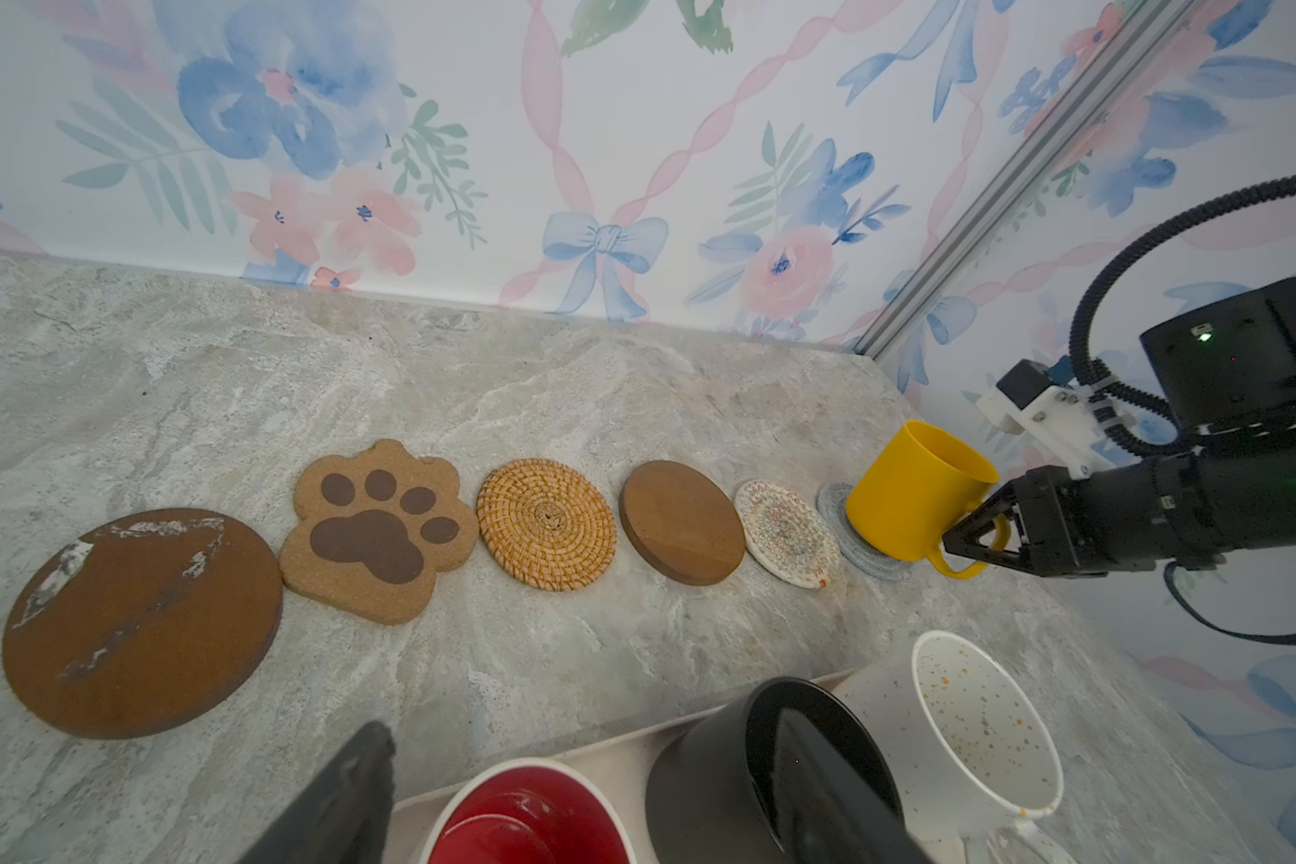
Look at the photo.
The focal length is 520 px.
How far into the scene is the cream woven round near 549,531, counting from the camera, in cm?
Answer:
37.5 cm
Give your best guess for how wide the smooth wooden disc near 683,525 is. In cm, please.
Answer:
10.6 cm
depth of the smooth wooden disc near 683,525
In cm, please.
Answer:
41.6 cm
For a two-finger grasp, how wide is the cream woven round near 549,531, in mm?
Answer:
106 mm
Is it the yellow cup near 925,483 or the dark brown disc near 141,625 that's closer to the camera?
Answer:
The dark brown disc
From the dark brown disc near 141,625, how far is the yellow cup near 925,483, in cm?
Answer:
52.9 cm
